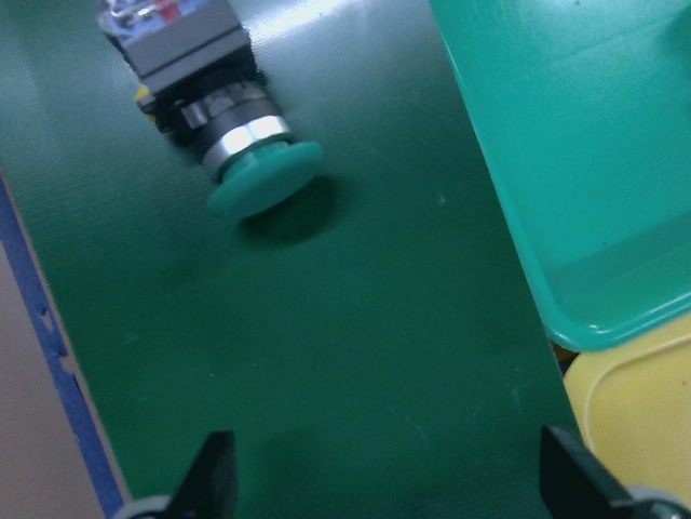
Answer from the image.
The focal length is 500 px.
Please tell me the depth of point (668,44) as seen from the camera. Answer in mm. Maybe 245 millimetres.
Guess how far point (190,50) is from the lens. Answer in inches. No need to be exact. I'd say 5 inches.
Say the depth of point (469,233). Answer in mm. Maybe 171 millimetres.
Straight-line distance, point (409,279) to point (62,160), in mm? My estimate is 120 millimetres.
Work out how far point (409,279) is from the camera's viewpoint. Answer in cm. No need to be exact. Maybe 17 centimetres.
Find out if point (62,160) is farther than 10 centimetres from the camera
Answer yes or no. Yes
